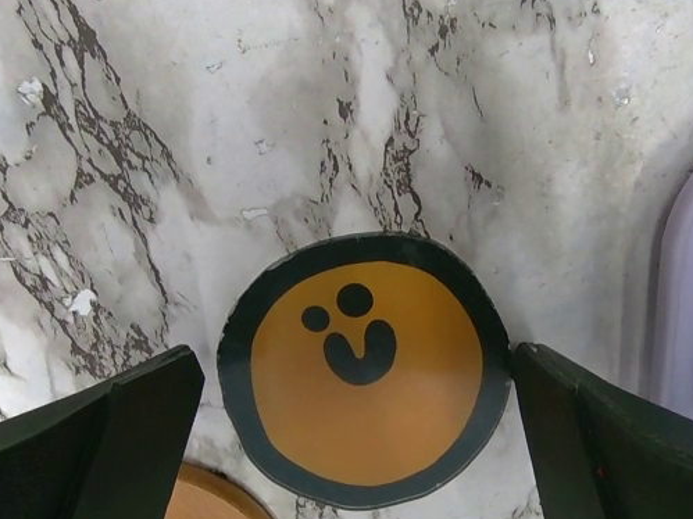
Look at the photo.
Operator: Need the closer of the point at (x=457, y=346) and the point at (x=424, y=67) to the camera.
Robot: Pretty sure it's the point at (x=424, y=67).
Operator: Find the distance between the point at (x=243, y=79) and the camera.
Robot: The point at (x=243, y=79) sits about 131 mm away.
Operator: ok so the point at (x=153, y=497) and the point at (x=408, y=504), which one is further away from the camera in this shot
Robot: The point at (x=408, y=504) is more distant.
